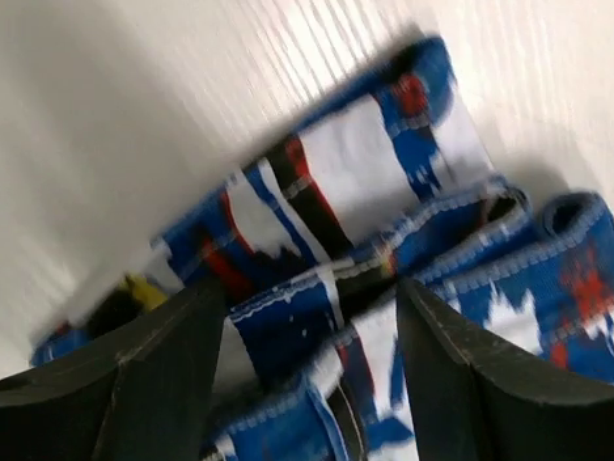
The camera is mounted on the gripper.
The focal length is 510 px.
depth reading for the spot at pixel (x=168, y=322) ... 10.6 centimeters
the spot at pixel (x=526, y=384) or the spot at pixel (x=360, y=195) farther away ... The spot at pixel (x=360, y=195)
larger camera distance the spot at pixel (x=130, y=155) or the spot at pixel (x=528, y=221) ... The spot at pixel (x=528, y=221)
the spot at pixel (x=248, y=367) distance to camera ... 15.8 centimeters
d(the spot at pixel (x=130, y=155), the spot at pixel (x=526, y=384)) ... 11.2 centimeters
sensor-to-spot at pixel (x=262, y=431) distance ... 15.2 centimeters
